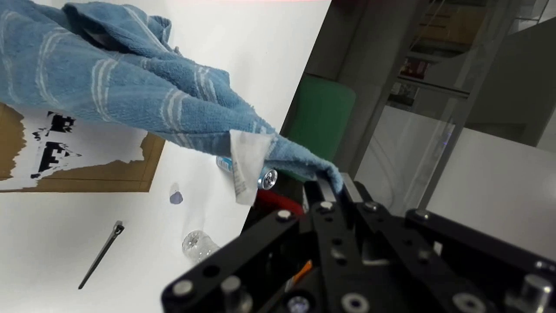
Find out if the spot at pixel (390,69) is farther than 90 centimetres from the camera yes
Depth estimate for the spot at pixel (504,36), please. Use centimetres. It's about 245.8 centimetres away.
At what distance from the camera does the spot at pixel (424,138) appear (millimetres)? The spot at pixel (424,138) sits about 2308 millimetres away.
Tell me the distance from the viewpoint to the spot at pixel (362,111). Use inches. Close to 85.4 inches.
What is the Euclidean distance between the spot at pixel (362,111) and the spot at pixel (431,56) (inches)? Roughly 42.8 inches.
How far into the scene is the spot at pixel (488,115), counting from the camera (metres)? About 2.255 metres.
